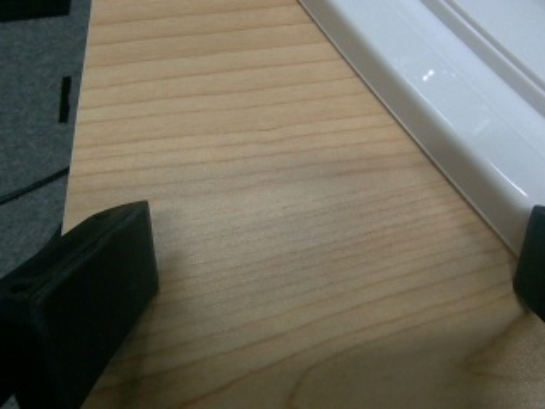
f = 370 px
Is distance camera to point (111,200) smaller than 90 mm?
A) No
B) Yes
A
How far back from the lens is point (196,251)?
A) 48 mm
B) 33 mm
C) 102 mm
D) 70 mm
C
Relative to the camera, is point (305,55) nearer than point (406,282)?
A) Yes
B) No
B
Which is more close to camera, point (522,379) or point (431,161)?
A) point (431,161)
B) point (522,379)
B
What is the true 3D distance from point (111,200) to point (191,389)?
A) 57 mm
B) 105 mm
A
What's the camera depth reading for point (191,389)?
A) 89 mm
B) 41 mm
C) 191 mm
A
